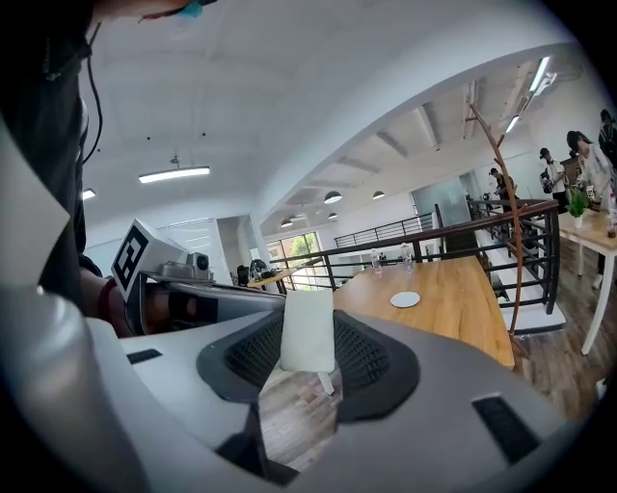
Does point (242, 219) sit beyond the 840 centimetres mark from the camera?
Nope
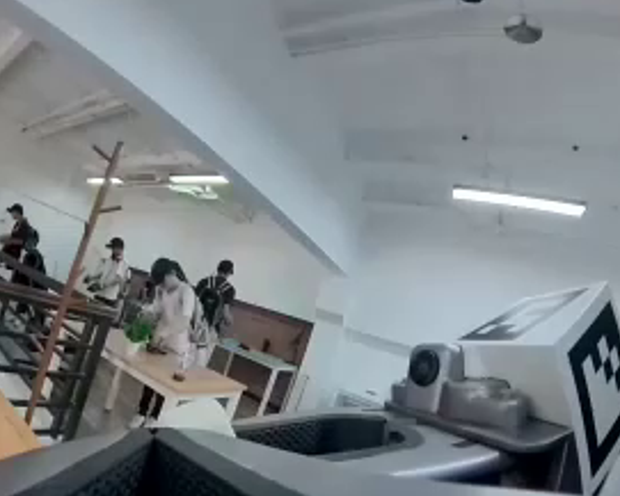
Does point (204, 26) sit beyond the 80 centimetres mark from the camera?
Yep
